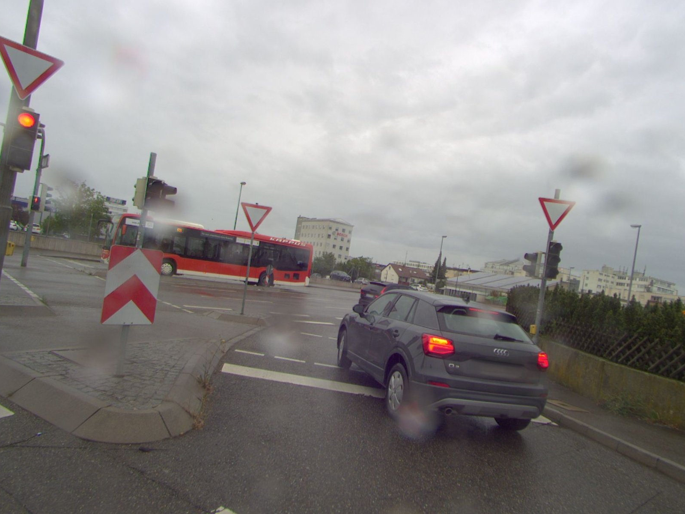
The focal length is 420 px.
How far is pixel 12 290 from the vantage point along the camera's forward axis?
34.8 ft

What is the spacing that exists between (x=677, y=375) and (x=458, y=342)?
15.5ft

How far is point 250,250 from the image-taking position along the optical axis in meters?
28.3

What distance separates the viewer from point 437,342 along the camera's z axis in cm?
440

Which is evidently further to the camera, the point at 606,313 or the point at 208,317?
the point at 208,317

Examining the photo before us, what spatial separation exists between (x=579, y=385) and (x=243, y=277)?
2059cm

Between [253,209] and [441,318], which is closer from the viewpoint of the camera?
[441,318]

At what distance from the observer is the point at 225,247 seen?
27.7 meters

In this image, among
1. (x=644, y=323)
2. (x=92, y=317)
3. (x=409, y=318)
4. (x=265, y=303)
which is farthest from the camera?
(x=265, y=303)

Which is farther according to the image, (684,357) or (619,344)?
(619,344)

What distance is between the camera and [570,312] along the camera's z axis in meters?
9.80

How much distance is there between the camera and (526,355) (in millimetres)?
4445

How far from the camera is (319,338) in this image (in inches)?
417

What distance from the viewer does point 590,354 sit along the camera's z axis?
27.4 feet

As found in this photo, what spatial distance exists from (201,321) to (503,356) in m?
7.72

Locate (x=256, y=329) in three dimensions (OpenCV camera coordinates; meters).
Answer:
(-2.09, 1.70, 10.31)

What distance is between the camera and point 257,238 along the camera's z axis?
26286 mm

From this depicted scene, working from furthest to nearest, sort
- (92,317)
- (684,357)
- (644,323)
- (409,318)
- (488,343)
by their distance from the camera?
(92,317)
(644,323)
(684,357)
(409,318)
(488,343)

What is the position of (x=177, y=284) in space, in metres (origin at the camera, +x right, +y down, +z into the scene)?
(-1.70, 0.27, 4.41)

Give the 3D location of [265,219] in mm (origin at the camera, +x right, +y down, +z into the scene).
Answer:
(-2063, -966, 11480)

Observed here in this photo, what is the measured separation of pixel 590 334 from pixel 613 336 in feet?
2.28

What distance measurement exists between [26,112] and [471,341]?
6809mm

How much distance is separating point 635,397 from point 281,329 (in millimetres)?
7771
